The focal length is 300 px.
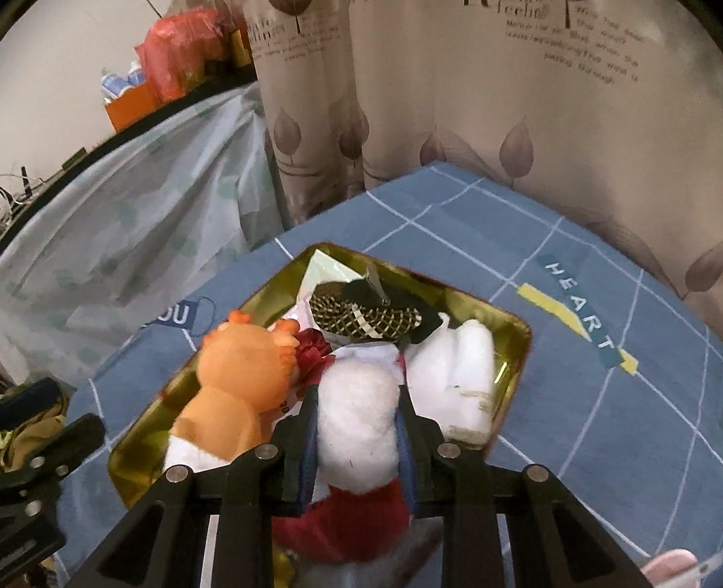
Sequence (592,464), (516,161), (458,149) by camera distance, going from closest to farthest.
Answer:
1. (592,464)
2. (516,161)
3. (458,149)

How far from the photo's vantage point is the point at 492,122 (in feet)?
1.059

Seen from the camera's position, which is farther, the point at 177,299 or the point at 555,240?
the point at 177,299

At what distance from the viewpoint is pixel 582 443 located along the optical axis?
0.146 metres

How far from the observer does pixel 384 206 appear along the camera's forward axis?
0.338 m

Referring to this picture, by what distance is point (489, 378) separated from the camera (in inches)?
6.36

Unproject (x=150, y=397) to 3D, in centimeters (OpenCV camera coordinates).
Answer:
(-18.3, 8.6, 20.1)

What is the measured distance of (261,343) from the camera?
13.6cm

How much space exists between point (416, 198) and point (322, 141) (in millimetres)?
281

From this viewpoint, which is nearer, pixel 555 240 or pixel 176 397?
pixel 176 397

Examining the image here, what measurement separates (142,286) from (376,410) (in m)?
0.710

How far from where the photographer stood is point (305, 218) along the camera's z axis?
63.0 centimetres

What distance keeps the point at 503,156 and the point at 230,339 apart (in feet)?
1.272

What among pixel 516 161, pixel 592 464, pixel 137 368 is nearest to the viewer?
pixel 592 464

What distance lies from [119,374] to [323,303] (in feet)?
0.748

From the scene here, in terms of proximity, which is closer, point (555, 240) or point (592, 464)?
point (592, 464)

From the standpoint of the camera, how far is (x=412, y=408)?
9.7cm

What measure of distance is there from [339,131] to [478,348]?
0.518 m

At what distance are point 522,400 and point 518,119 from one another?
12.61 inches

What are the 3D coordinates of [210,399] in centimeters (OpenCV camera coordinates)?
(-7.0, 4.8, 12.0)

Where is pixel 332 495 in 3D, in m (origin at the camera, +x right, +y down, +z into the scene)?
(-0.012, 0.081, 0.101)

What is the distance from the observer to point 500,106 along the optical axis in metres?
0.296

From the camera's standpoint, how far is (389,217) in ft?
1.067
